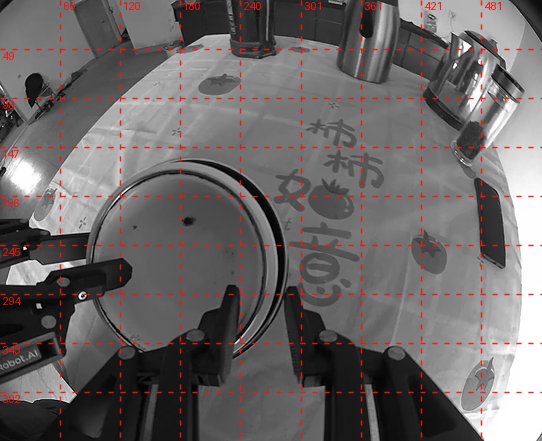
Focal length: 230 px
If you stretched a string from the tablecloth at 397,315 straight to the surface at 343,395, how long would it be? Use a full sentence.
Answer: Measured point to point, the tablecloth at 397,315 and the surface at 343,395 are 211mm apart.
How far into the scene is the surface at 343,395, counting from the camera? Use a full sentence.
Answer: The camera depth at the surface at 343,395 is 47mm.
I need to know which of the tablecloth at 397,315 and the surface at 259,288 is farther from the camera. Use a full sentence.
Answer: In terms of distance to the camera, between the tablecloth at 397,315 and the surface at 259,288 the larger belongs to the tablecloth at 397,315.
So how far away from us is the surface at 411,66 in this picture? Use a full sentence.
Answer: From where the picture was taken, the surface at 411,66 is about 1301mm away.
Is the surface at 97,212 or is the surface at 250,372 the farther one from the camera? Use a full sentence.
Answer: In terms of distance to the camera, between the surface at 97,212 and the surface at 250,372 the larger belongs to the surface at 97,212.
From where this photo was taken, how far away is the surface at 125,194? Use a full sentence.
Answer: The surface at 125,194 sits 116mm from the camera.
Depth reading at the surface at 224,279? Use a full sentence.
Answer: From where the picture was taken, the surface at 224,279 is about 149mm away.
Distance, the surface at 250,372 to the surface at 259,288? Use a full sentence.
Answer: The distance of the surface at 250,372 from the surface at 259,288 is about 143mm.
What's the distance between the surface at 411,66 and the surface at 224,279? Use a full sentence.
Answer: The distance of the surface at 411,66 from the surface at 224,279 is about 2131mm.
